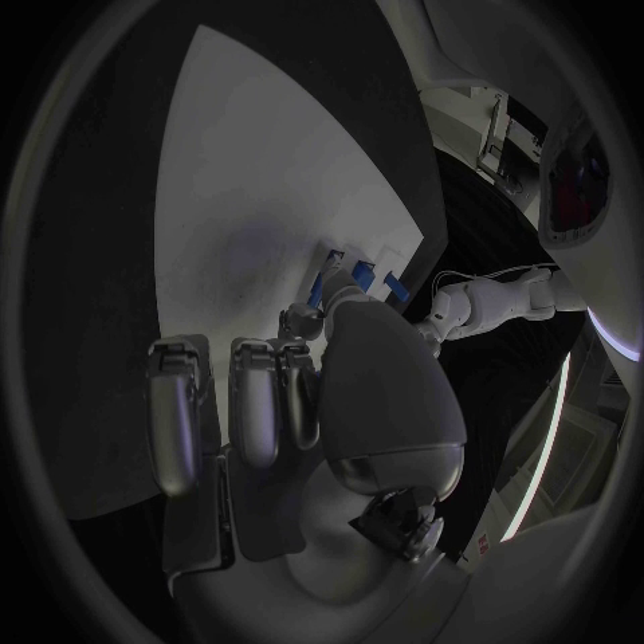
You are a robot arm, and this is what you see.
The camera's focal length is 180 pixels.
**What's the distance from my viewpoint to the surface at (163,329) in cm?**
9.2

**Depth to the board at (255,228), please. Report lengths in cm.**
10.3

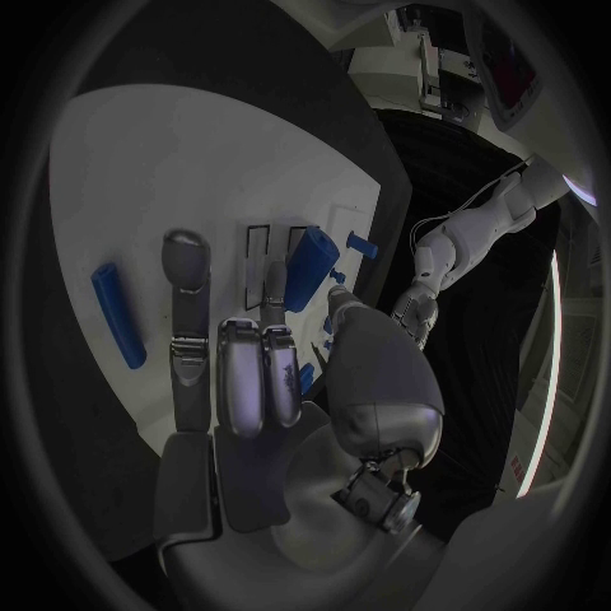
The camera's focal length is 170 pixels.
**What's the distance from my viewpoint to the surface at (161,330) in cm?**
9.4

**Depth to the surface at (250,250), please. Report lengths in cm.**
12.0

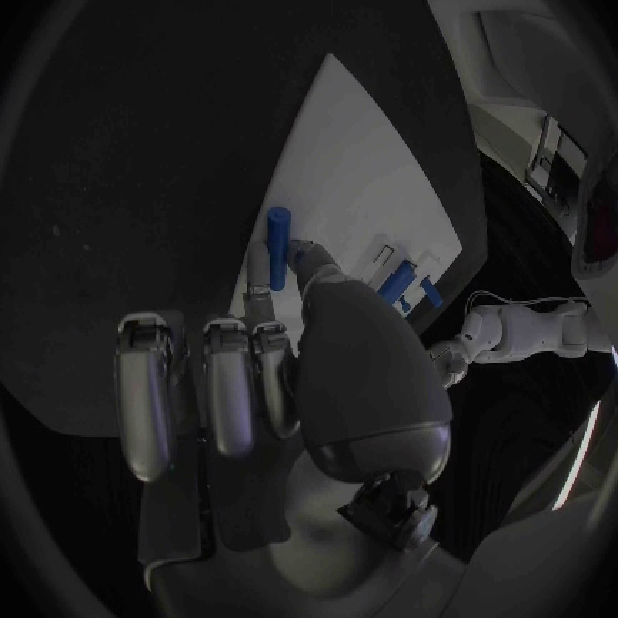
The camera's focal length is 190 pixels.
**What's the distance from my viewpoint to the surface at (214,271) in cm?**
13.0

**Depth to the surface at (264,143), please. Report lengths in cm.**
8.9

